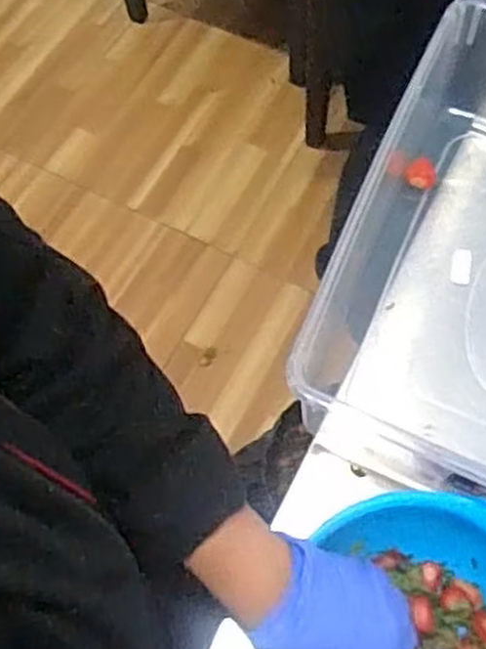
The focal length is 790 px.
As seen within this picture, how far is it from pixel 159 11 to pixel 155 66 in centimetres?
14.7

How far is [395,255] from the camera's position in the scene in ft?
2.107

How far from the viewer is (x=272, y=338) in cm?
143.6

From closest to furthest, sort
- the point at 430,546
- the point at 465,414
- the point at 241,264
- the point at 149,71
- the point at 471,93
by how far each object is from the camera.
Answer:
1. the point at 430,546
2. the point at 465,414
3. the point at 471,93
4. the point at 241,264
5. the point at 149,71

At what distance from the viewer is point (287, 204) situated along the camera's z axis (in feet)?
5.024

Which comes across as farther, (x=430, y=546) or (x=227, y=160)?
(x=227, y=160)

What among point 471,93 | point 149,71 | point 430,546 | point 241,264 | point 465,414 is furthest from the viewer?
point 149,71

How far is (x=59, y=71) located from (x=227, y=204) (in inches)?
20.34

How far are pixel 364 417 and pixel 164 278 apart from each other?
0.951m

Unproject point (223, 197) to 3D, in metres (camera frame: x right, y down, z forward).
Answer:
(-0.036, -0.255, 1.558)

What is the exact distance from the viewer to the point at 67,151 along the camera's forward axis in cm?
161.9

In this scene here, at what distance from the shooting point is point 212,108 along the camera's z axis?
1638 mm

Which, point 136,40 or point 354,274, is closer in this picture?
point 354,274

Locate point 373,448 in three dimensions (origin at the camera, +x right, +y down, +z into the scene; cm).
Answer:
(9.6, 8.9, 58.0)

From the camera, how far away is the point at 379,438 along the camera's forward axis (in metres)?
0.578

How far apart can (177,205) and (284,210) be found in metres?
0.214

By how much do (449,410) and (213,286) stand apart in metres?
0.934

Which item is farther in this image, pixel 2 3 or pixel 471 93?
pixel 2 3

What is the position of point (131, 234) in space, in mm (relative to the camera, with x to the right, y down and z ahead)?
(-212, -176, 1513)

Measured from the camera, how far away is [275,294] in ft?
4.840

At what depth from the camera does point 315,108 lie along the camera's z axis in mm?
1631

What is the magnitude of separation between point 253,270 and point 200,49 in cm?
53.7

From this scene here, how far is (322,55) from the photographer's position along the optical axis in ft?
5.285
